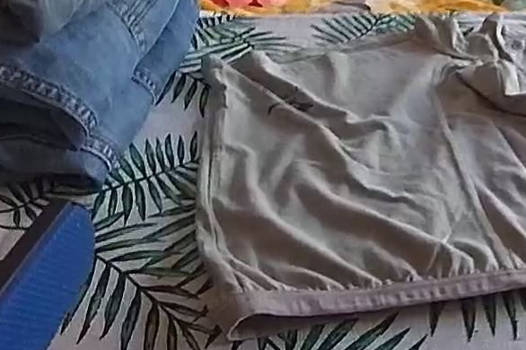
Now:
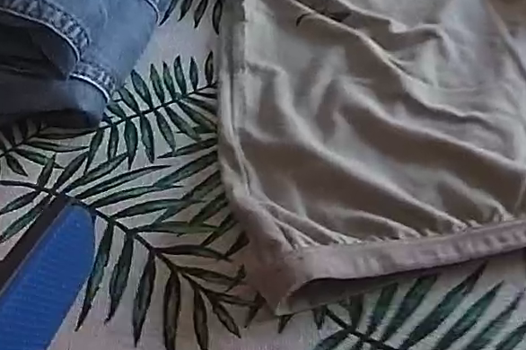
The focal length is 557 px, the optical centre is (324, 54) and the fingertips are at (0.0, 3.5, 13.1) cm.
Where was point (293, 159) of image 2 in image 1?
[252, 224]
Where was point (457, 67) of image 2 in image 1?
[397, 154]
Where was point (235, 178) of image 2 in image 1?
[206, 236]
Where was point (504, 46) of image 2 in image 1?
[442, 136]
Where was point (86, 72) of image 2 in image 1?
[94, 145]
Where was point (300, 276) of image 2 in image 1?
[246, 311]
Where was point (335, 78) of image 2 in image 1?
[294, 160]
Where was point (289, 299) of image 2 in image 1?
[237, 328]
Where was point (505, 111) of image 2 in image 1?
[432, 193]
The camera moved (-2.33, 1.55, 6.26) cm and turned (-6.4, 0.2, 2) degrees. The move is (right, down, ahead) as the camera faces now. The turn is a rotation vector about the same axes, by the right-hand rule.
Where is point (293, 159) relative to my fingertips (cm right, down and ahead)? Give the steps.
In image 1: (252, 224)
Lens distortion: too large to triangulate
Depth by eye ≈ 22.5 cm
Right of the camera = (x - centre x) · depth / focal length = (293 - 324) · 22.5 / 557 = -1.3 cm
Down from the camera = (y - centre y) · depth / focal length = (159 - 54) · 22.5 / 557 = 4.2 cm
Offset = (right, down, depth) - fingertips = (-1.3, 4.2, 22.5) - (0.0, 3.5, 13.1) = (-1.3, 0.7, 9.4) cm
If I closed now, would that point be between the fingertips? no
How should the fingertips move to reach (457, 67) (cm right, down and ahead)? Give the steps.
In image 1: (397, 154)
Lens distortion: small
Corrected for the turn = (397, 154) rotated by (6.4, -0.2, -2) degrees = (396, 88)
Disparity in x = 396 - 457 = -61 px
Pixels from centre = 396 - 324 = 72 px
Depth = (focal length · move right - pixels from centre · move ahead) / disparity = (557 · (-2.33) - 72 · 6.26) / (-61) = (-1297.81 - 450.72) / (-61) = -1748.53 / (-61) = 28.7 cm
Right of the camera ≈ 7.0 cm
Down from the camera ≈ 0.7 cm
Offset = (right, down, depth) - fingertips = (7.0, 0.7, 28.7) - (0.0, 3.5, 13.1) = (7.0, -2.8, 15.6) cm
If I closed now, would that point be between the fingertips? no
